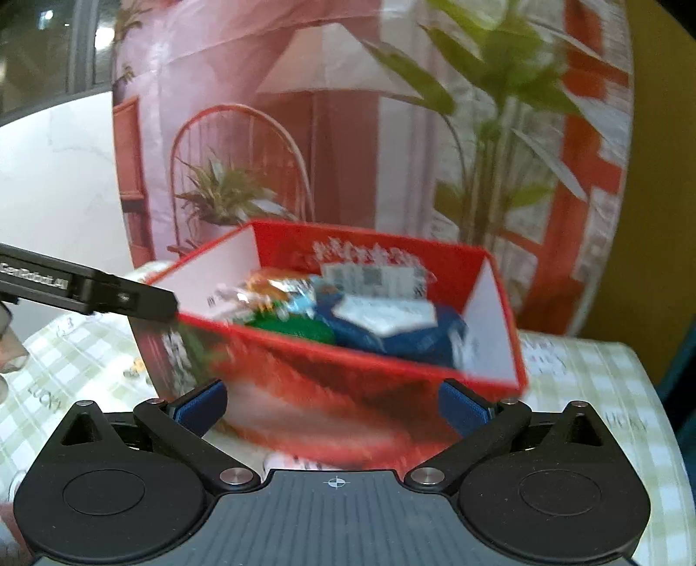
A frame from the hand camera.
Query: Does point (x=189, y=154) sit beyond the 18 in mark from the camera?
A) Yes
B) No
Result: A
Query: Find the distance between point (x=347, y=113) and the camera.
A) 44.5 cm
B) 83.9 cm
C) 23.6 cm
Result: A
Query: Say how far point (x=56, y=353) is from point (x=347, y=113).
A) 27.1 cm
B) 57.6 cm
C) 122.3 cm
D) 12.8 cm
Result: B
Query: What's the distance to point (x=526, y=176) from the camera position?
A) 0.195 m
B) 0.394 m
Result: B
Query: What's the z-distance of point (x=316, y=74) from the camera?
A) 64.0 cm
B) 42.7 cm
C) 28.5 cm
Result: B
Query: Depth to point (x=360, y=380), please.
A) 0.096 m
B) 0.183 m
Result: B
